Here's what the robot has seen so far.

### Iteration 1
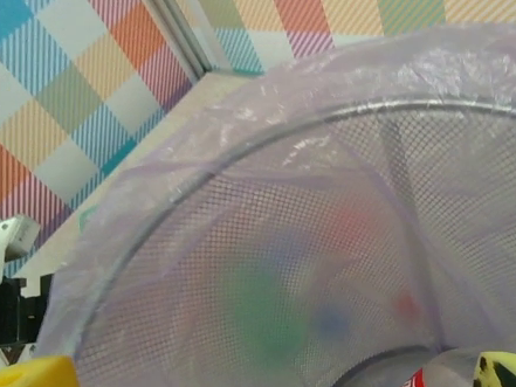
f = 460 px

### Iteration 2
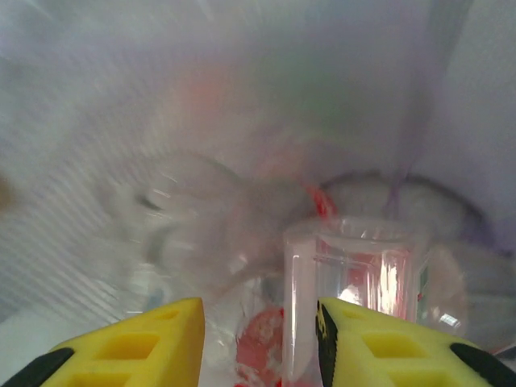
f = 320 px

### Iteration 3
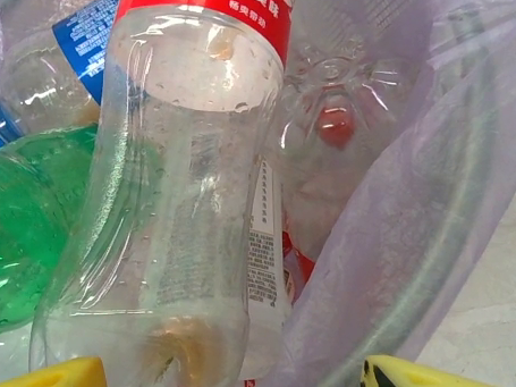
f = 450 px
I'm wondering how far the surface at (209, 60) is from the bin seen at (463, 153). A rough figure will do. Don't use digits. eight centimetres
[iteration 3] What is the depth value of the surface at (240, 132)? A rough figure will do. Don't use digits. fourteen centimetres
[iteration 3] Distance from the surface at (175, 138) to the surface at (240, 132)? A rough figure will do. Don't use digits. two centimetres
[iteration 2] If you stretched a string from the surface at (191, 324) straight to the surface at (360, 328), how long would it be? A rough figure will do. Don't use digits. four centimetres
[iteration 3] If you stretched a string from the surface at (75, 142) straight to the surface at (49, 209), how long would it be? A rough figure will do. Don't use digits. four centimetres
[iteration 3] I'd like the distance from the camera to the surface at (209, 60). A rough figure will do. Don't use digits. fourteen centimetres
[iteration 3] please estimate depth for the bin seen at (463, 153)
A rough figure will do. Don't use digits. twelve centimetres
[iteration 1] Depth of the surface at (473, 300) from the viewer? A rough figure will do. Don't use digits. thirty centimetres
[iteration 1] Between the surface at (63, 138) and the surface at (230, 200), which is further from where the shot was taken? the surface at (63, 138)
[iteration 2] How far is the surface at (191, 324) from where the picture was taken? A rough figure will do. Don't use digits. eight centimetres
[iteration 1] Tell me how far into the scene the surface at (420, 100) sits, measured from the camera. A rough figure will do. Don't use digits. twenty-one centimetres
